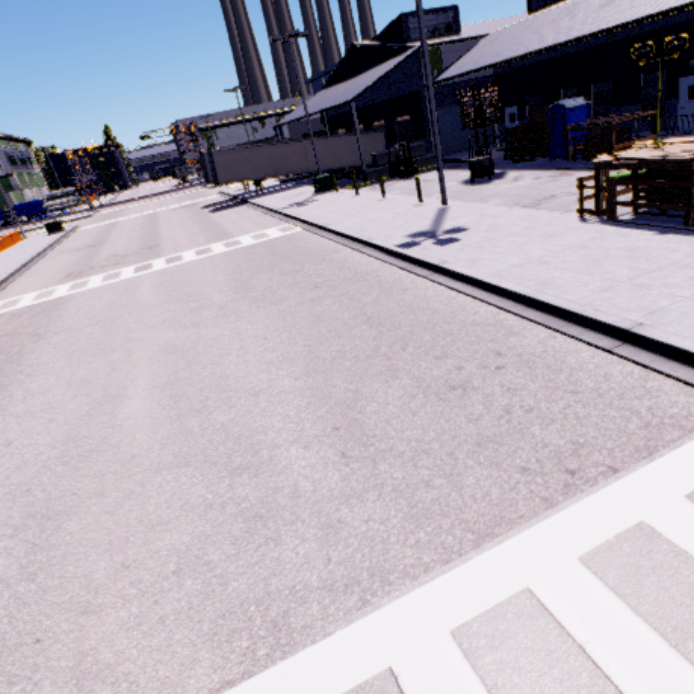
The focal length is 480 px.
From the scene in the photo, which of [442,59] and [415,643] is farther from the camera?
[442,59]

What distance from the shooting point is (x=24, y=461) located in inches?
337

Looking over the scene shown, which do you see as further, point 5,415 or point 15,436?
point 5,415

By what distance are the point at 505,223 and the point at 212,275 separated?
10753 millimetres

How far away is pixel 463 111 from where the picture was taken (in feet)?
86.0

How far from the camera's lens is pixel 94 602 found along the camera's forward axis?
5395 mm

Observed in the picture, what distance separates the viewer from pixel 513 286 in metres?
10.2

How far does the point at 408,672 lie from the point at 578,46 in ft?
116

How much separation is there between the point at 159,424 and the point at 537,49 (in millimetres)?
26410

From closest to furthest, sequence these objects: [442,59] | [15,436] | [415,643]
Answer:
[415,643] → [15,436] → [442,59]

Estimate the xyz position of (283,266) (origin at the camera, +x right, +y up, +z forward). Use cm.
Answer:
(-225, 290, 1743)

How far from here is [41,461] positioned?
8433mm

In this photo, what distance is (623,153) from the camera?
13037 millimetres

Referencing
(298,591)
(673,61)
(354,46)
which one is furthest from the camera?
(354,46)

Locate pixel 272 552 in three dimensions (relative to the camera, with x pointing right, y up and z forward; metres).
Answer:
(-0.81, -2.27, 5.45)

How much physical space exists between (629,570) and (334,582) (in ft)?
9.02

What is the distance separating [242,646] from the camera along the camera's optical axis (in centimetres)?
452

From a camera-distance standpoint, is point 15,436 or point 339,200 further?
point 339,200

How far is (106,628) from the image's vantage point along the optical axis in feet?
16.6

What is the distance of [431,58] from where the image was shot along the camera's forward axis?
34226mm

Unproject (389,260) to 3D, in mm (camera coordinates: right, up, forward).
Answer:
(1342, 2702, 14963)

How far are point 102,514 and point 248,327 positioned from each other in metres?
6.31

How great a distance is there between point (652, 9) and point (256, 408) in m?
22.7
